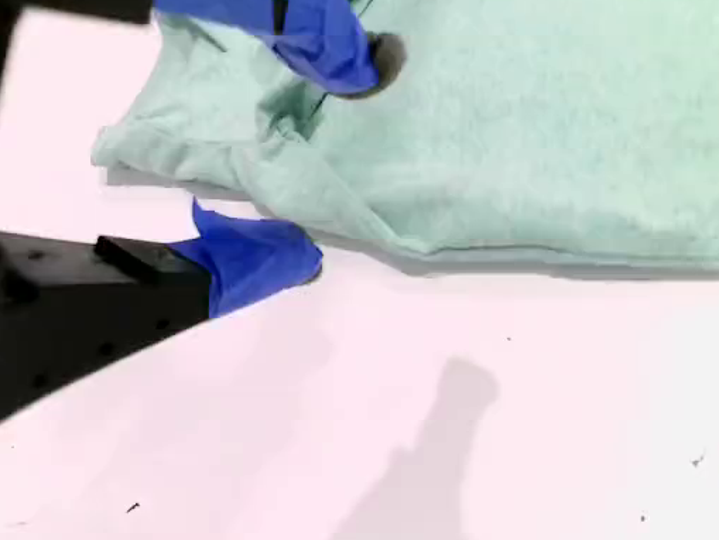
- So how far away from us is the spot at pixel 493,332 in this picture?
- 150 mm.
- Estimate depth: the spot at pixel 562,311.
- 144 mm.
- Camera-to-spot at pixel 682,451 range?
- 116 mm.
- Please report the distance between the lens and the spot at pixel 478,437.
- 137 mm.
- The spot at pixel 482,382 or the spot at pixel 245,330: which one is farther away from the camera?
- The spot at pixel 245,330.
- Say the depth of the spot at pixel 616,177.
- 142 mm.
